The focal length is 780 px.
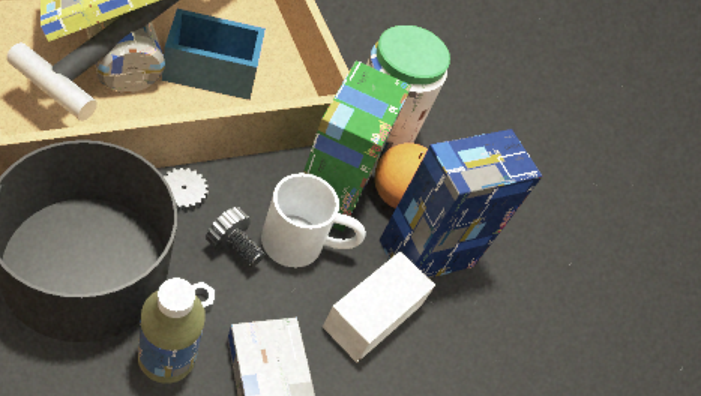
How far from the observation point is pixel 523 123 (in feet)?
3.39

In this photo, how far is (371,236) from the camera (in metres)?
0.87

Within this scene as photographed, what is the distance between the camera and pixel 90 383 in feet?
2.27

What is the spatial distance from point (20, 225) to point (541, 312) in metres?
0.56

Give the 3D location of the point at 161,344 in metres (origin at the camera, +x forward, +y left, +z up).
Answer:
(0.644, 0.160, -0.123)

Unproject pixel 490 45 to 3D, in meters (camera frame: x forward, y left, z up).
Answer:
(1.109, -0.194, 0.214)

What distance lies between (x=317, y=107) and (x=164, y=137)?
0.17 m

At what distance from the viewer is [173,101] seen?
0.90 metres

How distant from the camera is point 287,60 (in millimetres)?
989

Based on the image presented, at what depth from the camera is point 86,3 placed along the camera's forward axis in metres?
0.78

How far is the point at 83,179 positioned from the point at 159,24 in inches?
11.31

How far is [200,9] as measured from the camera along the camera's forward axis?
1003 mm

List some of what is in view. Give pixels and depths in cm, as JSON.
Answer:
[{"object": "mug", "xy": [305, 207], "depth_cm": 83.7}, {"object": "box", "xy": [377, 306], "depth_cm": 76.1}, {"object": "hammer", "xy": [90, 53], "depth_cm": 80.9}, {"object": "bin", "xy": [212, 65], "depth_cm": 89.1}]

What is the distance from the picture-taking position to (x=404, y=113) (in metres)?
0.86
